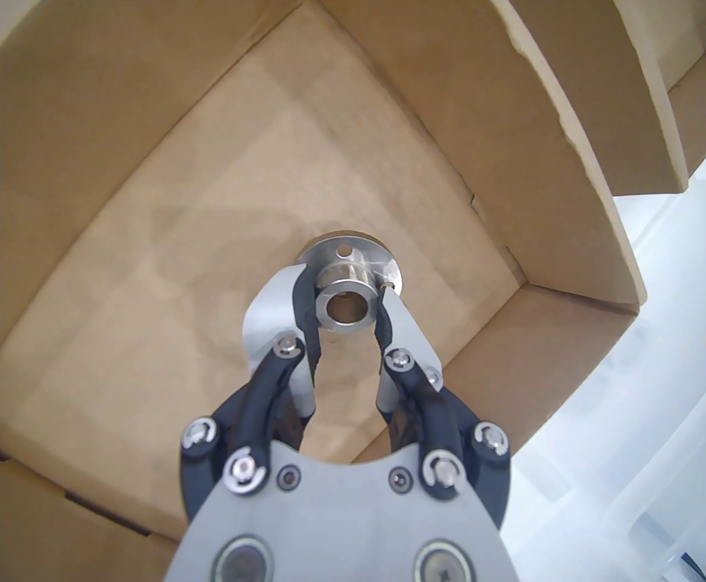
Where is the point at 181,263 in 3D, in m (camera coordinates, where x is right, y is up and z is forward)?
(-0.080, 0.015, 0.129)

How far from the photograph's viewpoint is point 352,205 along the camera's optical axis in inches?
5.47

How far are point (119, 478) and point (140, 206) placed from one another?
15.7cm

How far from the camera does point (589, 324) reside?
0.134 metres

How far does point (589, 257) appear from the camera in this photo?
0.117m

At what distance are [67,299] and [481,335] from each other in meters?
0.236

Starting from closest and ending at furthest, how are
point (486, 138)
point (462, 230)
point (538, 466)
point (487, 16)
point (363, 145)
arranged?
point (487, 16) < point (486, 138) < point (363, 145) < point (462, 230) < point (538, 466)

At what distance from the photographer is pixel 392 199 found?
0.142m

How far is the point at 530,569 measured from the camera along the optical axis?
0.951 feet

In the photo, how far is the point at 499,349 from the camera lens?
0.160 m

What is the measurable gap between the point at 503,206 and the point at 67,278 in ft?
0.725

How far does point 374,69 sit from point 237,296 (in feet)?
0.434

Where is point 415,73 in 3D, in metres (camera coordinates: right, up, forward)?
(0.031, 0.097, 0.111)

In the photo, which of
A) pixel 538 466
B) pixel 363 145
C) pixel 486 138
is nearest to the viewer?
pixel 486 138

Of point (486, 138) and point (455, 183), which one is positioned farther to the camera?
point (455, 183)

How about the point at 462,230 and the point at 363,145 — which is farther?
the point at 462,230

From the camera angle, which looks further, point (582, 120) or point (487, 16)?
point (582, 120)

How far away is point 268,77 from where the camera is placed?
118 millimetres

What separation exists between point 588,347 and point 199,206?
0.207 meters

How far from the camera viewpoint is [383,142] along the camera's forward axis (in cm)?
13.4

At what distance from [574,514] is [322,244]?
41.8cm

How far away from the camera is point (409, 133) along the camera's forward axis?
13.5 cm

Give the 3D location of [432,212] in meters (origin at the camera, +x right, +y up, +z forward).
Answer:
(0.050, 0.046, 0.148)
